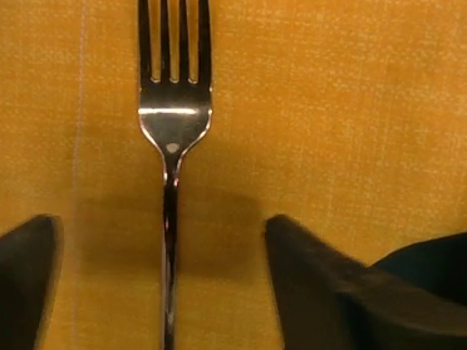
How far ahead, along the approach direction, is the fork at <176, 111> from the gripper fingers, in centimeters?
The fork at <176, 111>: 2.8 cm.
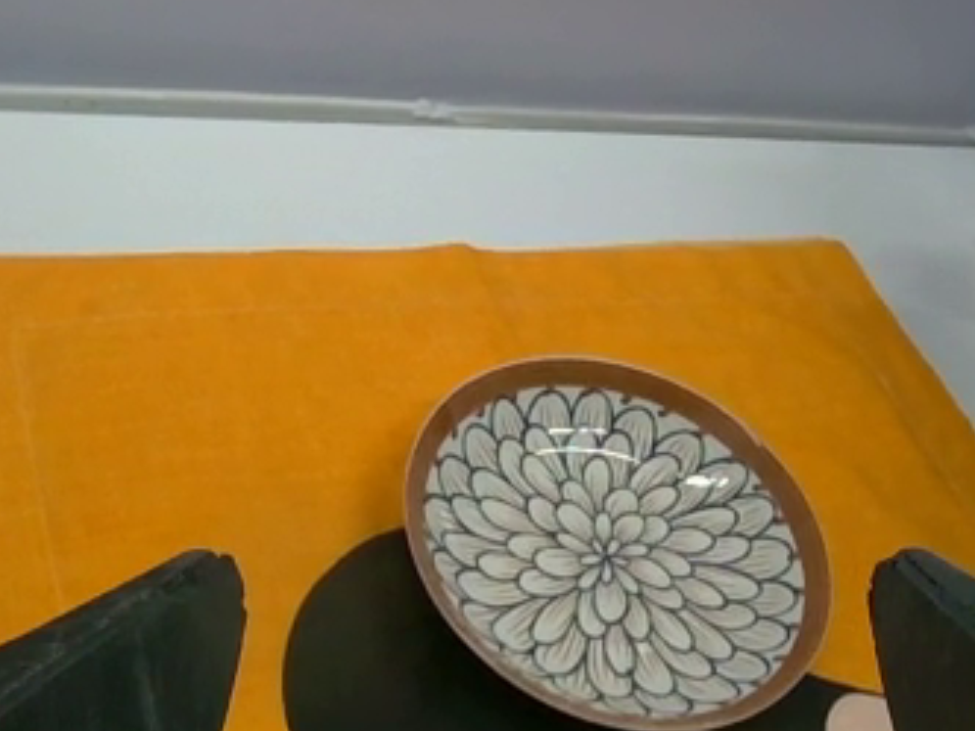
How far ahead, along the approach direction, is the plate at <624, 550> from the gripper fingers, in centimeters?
The plate at <624, 550>: 22.0 cm.
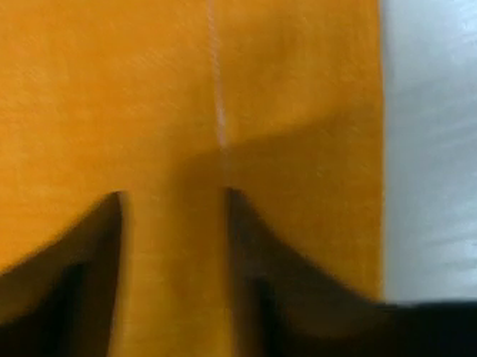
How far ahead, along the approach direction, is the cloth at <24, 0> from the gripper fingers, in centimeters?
The cloth at <24, 0>: 7.2 cm.
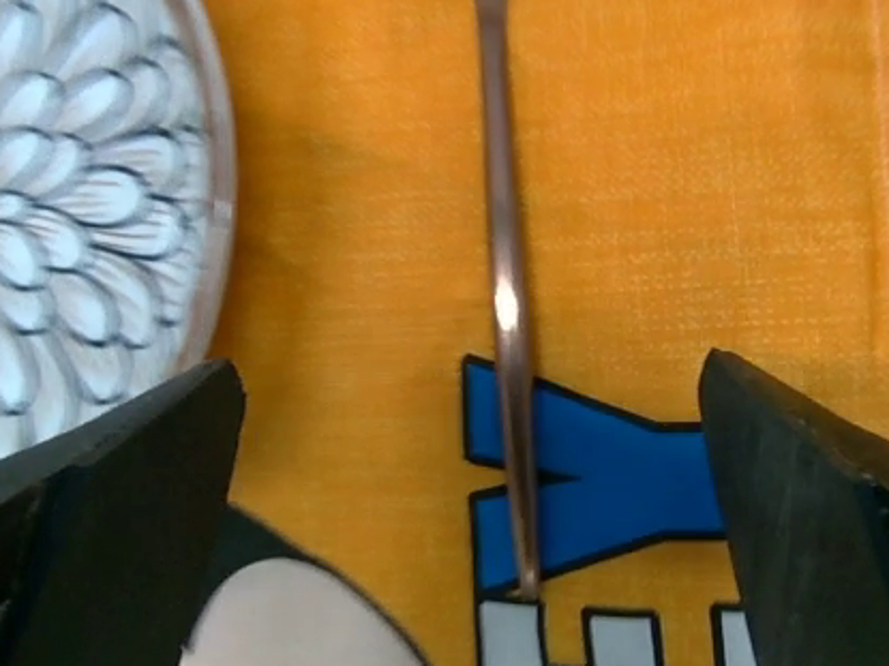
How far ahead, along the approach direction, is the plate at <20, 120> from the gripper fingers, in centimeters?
The plate at <20, 120>: 9.9 cm.
